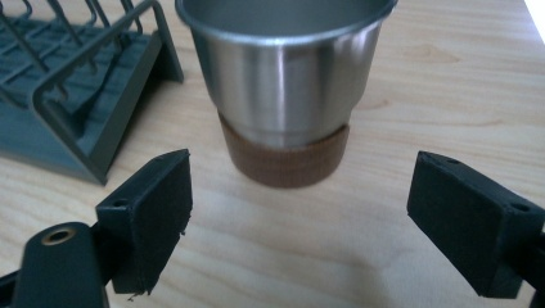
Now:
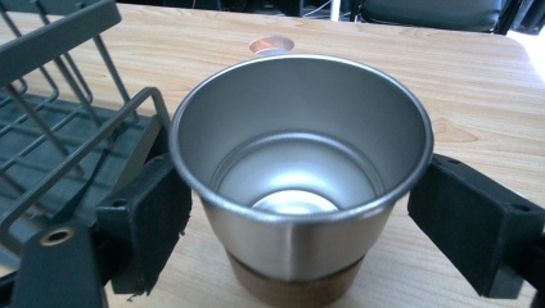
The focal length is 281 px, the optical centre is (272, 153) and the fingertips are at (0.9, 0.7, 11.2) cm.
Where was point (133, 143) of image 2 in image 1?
[136, 56]
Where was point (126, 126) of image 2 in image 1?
[131, 40]
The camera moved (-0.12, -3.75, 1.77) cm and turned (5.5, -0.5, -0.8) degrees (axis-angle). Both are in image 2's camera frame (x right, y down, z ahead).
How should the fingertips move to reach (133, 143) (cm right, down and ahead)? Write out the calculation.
Match in image 1: (136, 56)
Lens distortion: small
Corrected for the turn = (136, 56) rotated by (-5.5, 0.5, 0.8) degrees = (144, 84)
Shift in y = 84 − 143 = -59 px
Pixels from centre = 84 − 153 = -69 px
Depth = (focal length × move down − pixels from centre × move ahead) ÷ shift = (281 × (-3.75) − (-69) × 1.77) ÷ (-59) = (-1053.75 − (-122.13)) ÷ (-59) = -931.62 ÷ (-59) = 15.8 cm
Right of the camera = (x − centre x) × depth ÷ focal length = (133 − 272) × 15.8 ÷ 281 = -7.8 cm
Down from the camera = (y − centre y) × depth ÷ focal length = (143 − 153) × 15.8 ÷ 281 = -0.6 cm
Offset = (right, down, depth) − fingertips = (-7.8, -0.6, 15.8) − (0.9, 0.7, 11.2) = (-8.7, -1.3, 4.6) cm
Between the fingers? no
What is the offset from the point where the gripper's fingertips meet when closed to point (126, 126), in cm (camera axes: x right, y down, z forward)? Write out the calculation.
Match in image 1: (131, 40)
Lens distortion: small
Corrected for the turn = (131, 40) rotated by (-5.5, 0.5, 0.8) degrees = (140, 69)
Shift in y = 69 − 126 = -57 px
Pixels from centre = 69 − 153 = -84 px
Depth = (focal length × move down − pixels from centre × move ahead) ÷ shift = (281 × (-3.75) − (-84) × 1.77) ÷ (-57) = (-1053.75 − (-148.68)) ÷ (-57) = -905.07 ÷ (-57) = 15.9 cm
Right of the camera = (x − centre x) × depth ÷ focal length = (126 − 272) × 15.9 ÷ 281 = -8.3 cm
Down from the camera = (y − centre y) × depth ÷ focal length = (126 − 153) × 15.9 ÷ 281 = -1.5 cm
Offset = (right, down, depth) − fingertips = (-8.3, -1.5, 15.9) − (0.9, 0.7, 11.2) = (-9.2, -2.2, 4.7) cm
Between the fingers? no
